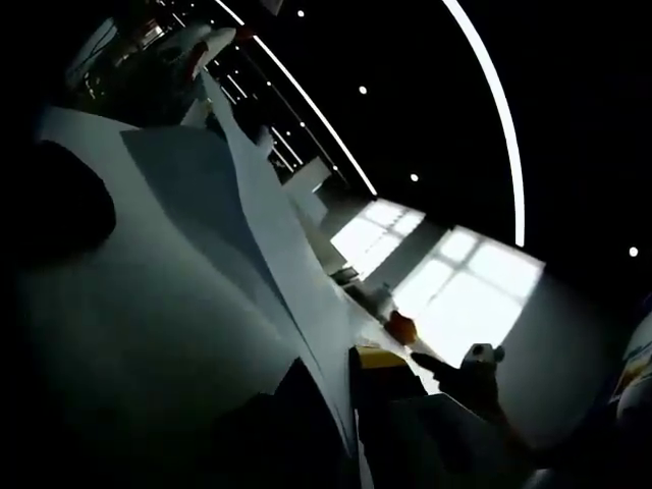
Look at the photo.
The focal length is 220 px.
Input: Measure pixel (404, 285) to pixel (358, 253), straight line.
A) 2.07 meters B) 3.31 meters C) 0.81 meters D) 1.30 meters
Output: D
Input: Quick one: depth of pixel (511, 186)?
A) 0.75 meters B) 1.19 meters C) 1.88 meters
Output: C
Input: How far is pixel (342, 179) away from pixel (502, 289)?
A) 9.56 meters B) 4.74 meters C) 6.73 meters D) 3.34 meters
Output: B
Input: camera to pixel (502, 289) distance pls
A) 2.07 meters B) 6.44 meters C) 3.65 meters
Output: A
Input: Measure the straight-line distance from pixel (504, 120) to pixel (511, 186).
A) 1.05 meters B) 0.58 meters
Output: A
